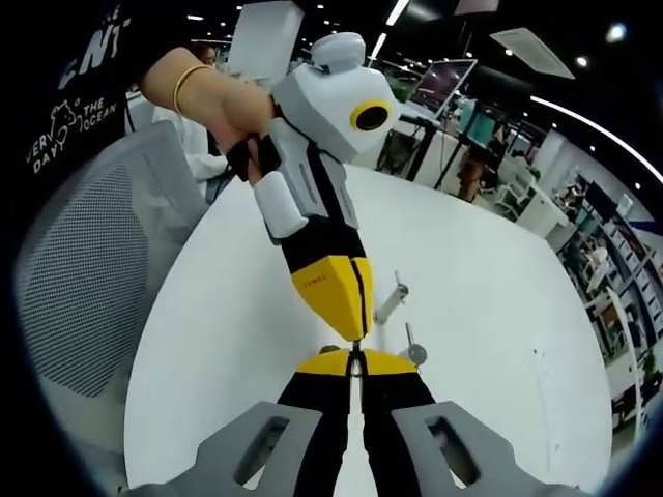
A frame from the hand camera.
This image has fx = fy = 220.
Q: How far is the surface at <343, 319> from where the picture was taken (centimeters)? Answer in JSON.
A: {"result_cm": 10.5}
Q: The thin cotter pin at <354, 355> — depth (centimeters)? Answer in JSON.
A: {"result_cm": 11.0}
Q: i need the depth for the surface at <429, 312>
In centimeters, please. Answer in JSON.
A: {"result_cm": 27.2}
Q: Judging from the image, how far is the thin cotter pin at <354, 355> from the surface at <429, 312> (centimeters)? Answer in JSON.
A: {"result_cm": 19.6}
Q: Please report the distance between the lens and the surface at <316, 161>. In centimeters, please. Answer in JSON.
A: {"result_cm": 14.2}
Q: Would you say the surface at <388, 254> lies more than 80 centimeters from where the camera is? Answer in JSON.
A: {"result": false}
